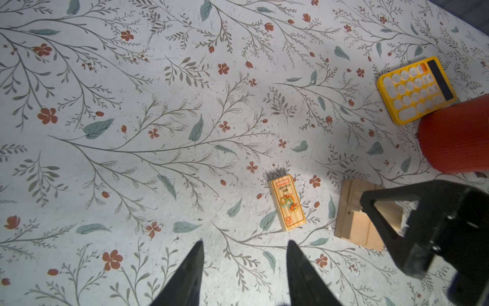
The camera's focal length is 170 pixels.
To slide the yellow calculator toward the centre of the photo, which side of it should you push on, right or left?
right
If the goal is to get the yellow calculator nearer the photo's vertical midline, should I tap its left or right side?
right
